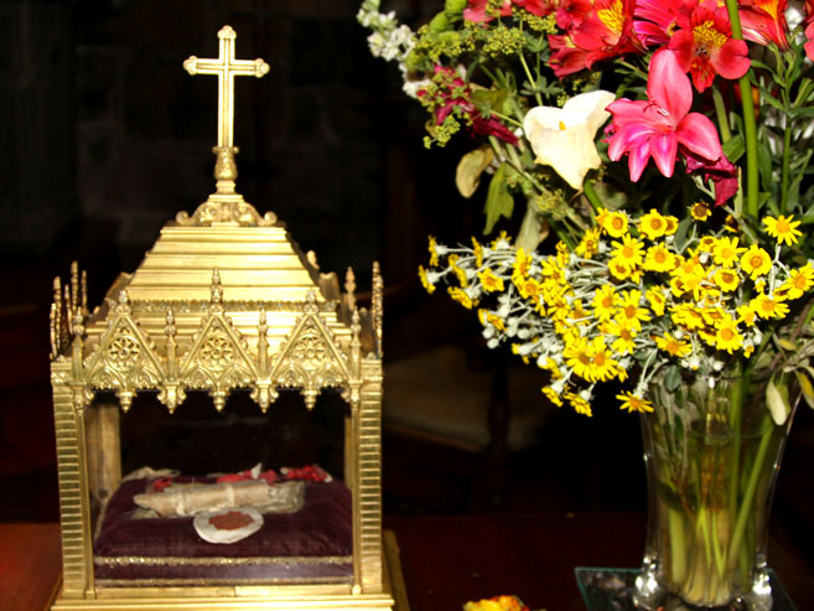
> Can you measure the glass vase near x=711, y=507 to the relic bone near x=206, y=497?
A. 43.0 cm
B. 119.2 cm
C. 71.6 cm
A
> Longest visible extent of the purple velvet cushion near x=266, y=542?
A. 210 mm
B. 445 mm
A
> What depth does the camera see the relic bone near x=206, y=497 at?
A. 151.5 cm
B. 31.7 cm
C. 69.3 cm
A
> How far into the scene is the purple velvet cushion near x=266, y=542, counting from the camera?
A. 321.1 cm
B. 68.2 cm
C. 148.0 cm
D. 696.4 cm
C
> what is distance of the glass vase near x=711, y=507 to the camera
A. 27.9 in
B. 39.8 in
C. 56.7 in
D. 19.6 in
C
